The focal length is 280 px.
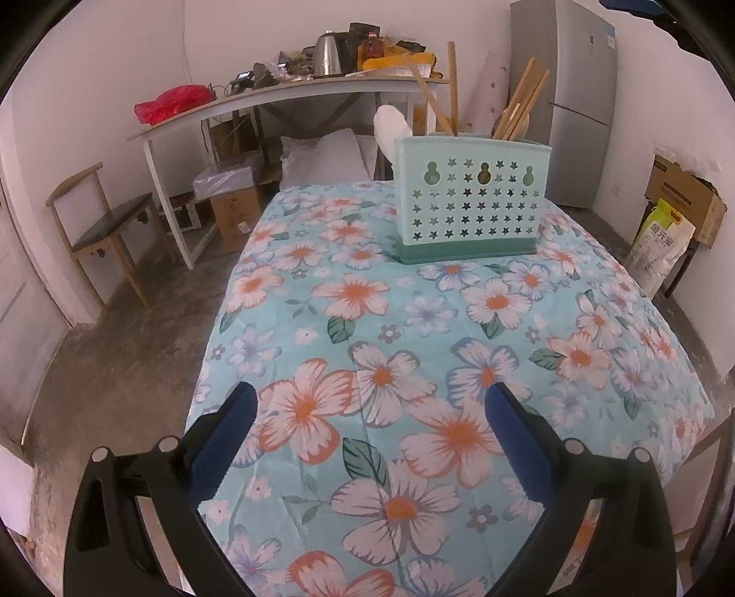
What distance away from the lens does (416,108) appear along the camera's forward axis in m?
1.63

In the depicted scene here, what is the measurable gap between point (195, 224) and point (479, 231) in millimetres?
1697

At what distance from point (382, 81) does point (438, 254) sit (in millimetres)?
722

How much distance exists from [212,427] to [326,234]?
1.007 feet

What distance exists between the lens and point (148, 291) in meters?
1.06

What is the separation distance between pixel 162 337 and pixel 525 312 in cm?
112.5

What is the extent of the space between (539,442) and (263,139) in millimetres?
2092

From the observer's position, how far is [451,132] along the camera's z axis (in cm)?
22.6

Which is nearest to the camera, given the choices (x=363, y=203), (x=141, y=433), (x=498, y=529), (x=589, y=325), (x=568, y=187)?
(x=498, y=529)

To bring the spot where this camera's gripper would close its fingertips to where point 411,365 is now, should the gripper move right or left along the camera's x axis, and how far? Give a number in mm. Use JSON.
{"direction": "right", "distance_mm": 32}

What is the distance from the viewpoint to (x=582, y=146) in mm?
1242

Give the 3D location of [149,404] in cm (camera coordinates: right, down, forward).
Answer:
(-69.8, 30.5, 66.1)

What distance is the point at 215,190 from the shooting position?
101.5 cm

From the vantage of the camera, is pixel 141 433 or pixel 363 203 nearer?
pixel 363 203

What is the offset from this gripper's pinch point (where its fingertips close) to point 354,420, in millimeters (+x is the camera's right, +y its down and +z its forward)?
(-8, 37, 41)

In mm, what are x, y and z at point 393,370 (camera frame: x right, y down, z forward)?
(19, 44, 202)

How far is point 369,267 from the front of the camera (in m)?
0.30

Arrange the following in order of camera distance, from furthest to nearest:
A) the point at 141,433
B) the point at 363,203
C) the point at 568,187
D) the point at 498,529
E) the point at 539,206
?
the point at 568,187 → the point at 141,433 → the point at 363,203 → the point at 539,206 → the point at 498,529

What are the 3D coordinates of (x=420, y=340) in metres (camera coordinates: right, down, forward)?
(0.042, 0.026, 0.225)

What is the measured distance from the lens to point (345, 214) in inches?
15.42

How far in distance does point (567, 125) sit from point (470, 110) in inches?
29.94

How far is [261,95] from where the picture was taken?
66.7 cm

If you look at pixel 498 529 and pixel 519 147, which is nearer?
pixel 498 529

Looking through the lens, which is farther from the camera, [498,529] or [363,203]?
[363,203]

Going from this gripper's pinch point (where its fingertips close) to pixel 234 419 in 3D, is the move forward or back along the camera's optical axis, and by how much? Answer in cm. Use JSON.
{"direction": "back", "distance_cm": 4.4}

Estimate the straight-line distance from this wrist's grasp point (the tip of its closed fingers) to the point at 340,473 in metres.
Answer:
0.07

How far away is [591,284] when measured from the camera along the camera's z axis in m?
0.27
